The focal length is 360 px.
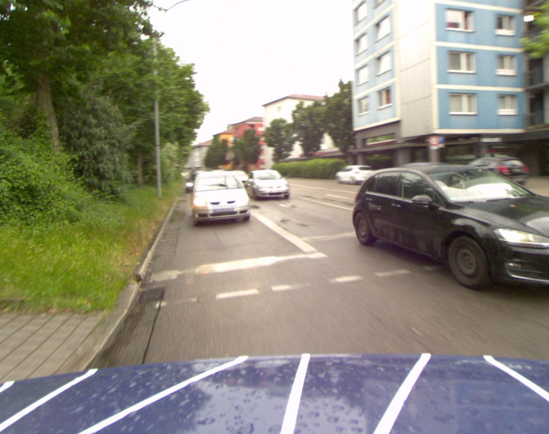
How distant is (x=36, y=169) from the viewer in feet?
22.8

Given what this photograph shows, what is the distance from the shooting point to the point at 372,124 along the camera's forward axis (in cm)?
2882

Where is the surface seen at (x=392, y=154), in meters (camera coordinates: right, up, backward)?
(11.73, 6.17, -33.44)

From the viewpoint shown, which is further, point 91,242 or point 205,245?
point 205,245

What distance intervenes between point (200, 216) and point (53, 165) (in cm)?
374

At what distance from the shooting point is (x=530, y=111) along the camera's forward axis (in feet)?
85.1

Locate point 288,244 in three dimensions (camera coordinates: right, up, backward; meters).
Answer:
(0.35, -0.55, -7.65)

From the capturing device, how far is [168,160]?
22003 mm

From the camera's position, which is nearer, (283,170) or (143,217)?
(143,217)

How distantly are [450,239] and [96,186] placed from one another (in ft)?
29.6

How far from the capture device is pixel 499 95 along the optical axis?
22.1 meters

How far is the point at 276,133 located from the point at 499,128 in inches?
1770

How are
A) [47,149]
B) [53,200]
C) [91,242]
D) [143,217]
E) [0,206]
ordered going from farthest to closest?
[143,217], [47,149], [91,242], [53,200], [0,206]

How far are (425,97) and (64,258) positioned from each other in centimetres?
2243

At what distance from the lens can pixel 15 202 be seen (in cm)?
607

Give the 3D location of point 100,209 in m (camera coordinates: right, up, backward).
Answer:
(-4.24, 0.23, -9.32)

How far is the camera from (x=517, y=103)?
22.6 m

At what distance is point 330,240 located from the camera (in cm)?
791

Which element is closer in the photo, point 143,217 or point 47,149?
point 47,149

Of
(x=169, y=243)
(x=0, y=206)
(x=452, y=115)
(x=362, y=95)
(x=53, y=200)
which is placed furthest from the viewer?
(x=362, y=95)

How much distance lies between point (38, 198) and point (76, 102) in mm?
3804

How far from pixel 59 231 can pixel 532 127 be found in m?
27.4

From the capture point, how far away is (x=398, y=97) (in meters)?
24.6
